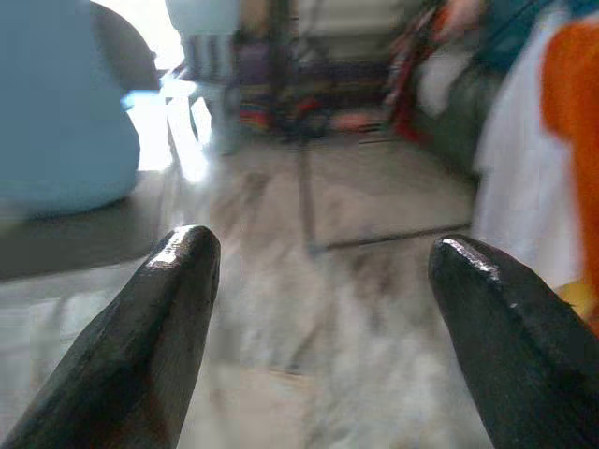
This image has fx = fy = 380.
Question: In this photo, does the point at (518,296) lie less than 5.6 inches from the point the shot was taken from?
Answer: Yes.

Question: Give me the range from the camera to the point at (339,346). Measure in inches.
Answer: 34.8 inches.

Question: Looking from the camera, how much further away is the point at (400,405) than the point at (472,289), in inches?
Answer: 27.7 inches.

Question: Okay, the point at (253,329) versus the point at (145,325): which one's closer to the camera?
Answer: The point at (145,325).

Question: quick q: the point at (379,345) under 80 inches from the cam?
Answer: Yes.

